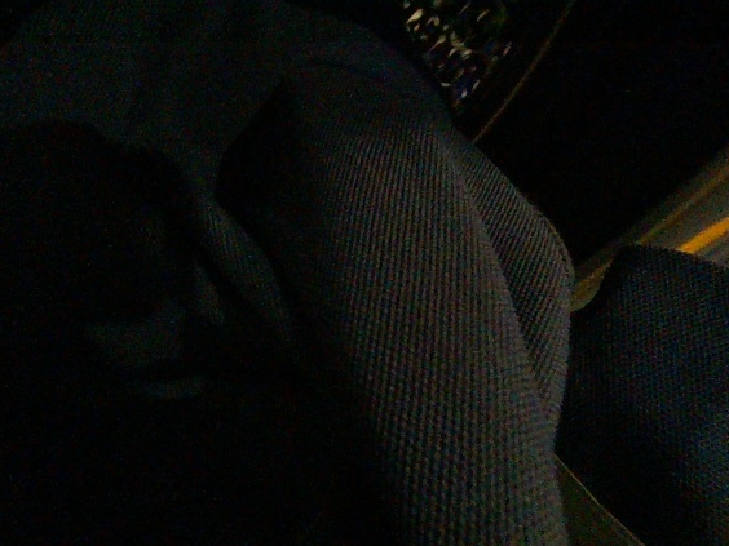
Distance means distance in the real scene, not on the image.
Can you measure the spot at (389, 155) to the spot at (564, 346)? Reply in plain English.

I'd say 3.9 cm.

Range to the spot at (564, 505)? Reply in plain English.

Estimated at 6.5 cm.

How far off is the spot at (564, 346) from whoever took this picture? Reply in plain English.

It's roughly 7.6 cm from the lens.

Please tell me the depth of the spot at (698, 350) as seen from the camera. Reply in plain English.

Its depth is about 8.9 cm.

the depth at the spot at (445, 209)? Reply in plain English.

7.3 cm.

